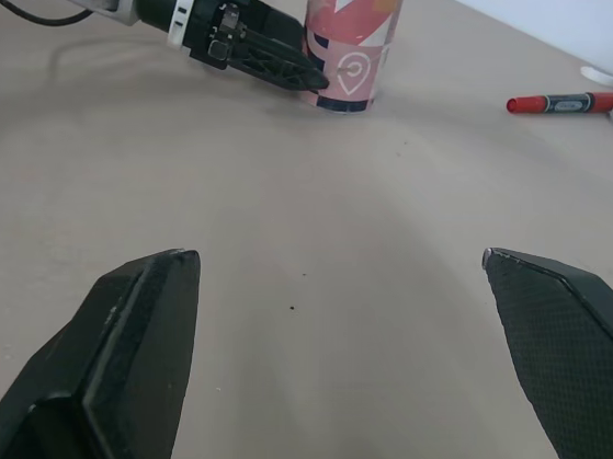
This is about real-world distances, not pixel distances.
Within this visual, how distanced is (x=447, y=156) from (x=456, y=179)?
1.09 inches

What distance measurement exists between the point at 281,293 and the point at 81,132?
0.536 ft

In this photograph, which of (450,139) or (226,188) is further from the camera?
(450,139)

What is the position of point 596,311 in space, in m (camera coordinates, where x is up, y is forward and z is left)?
(-0.013, 0.067, -0.045)

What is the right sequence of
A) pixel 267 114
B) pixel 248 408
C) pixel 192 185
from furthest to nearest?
1. pixel 267 114
2. pixel 192 185
3. pixel 248 408

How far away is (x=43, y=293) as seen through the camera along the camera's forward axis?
0.163 meters

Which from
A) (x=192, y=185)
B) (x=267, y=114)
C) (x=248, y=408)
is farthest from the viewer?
(x=267, y=114)

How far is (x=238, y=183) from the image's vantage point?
239mm

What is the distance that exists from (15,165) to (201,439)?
17.7cm

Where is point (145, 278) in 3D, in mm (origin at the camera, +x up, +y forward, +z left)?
(-8, 72, 27)

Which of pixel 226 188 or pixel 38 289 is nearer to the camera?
pixel 38 289

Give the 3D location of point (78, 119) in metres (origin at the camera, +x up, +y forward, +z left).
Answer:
(0.068, 0.258, 0.140)

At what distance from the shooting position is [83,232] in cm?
19.1

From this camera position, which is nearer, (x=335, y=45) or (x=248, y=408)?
(x=248, y=408)

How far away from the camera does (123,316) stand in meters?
0.063

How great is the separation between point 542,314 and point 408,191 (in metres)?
0.190

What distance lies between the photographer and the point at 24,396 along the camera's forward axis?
5.5cm

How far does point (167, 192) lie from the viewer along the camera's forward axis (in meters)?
0.222

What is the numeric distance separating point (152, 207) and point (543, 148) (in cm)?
30.1

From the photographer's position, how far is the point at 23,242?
180 millimetres

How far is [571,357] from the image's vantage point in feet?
0.232

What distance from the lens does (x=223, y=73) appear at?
1.126ft
